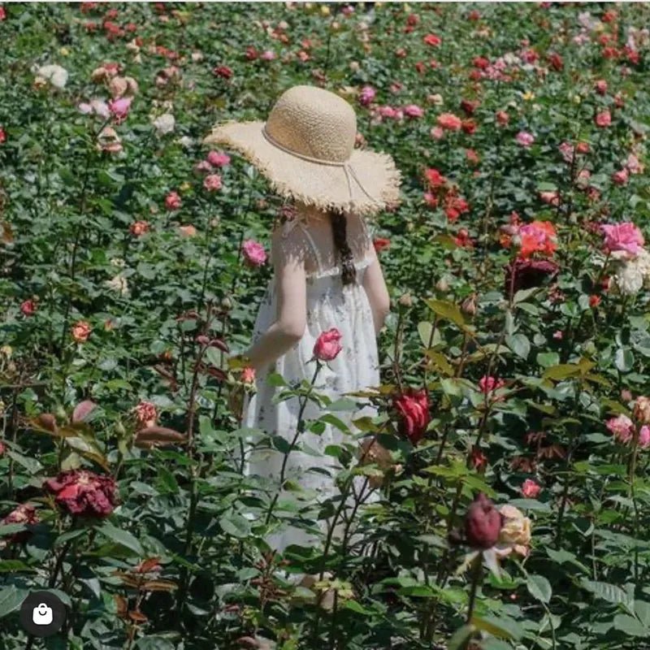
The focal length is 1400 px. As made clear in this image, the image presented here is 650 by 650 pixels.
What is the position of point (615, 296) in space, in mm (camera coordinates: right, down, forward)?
(735, -73, 3543)

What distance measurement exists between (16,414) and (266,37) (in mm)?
5414

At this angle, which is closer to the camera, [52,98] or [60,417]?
[60,417]

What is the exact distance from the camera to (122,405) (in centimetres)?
300

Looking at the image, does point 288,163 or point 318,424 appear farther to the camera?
point 288,163

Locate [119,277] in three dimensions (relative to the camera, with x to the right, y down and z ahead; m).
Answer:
(-0.58, -0.13, 3.96)

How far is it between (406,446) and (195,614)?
45cm

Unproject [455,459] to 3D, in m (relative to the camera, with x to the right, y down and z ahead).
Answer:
(0.22, 0.23, 2.37)

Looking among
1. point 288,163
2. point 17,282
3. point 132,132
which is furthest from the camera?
point 132,132

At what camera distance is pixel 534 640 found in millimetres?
2170

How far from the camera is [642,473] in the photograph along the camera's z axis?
9.43 ft

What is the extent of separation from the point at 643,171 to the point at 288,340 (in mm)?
3110

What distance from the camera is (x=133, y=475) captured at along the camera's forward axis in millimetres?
2695

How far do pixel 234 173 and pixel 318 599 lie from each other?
311cm

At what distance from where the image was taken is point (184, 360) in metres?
3.68

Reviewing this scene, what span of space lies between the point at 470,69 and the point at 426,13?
1.52 m

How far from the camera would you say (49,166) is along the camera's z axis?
4805 mm

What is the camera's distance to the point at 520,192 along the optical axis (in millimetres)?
5492

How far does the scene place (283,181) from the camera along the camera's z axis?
9.91 feet

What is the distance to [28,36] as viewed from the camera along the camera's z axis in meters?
7.05

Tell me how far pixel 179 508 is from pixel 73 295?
1264 millimetres

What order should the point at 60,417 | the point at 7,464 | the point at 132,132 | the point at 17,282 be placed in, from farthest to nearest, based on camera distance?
the point at 132,132 → the point at 17,282 → the point at 7,464 → the point at 60,417

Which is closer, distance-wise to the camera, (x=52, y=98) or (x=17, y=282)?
(x=17, y=282)
